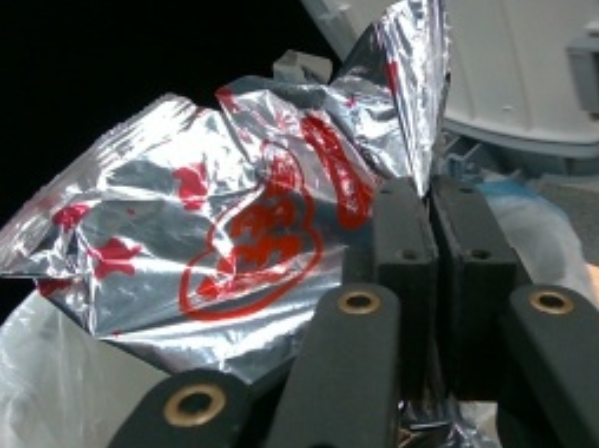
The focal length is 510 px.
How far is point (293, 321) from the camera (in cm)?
10.6
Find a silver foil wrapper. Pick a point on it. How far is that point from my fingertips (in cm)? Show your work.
Where the fingertips would meet: at (418, 229), depth ≈ 11.2 cm
Silver foil wrapper: at (180, 241), depth ≈ 12.3 cm
Ahead = object depth - fingertip depth = 12.3 - 11.2 = 1.1 cm
Right of the fingertips ≈ -5.6 cm
Down from the fingertips ≈ 0.4 cm
Total distance = sqrt(ahead^2 + right^2 + down^2) = sqrt(1.1^2 + (-5.6)^2 + 0.4^2) = 5.7 cm
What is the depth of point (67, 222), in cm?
12.5
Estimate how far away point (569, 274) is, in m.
0.173
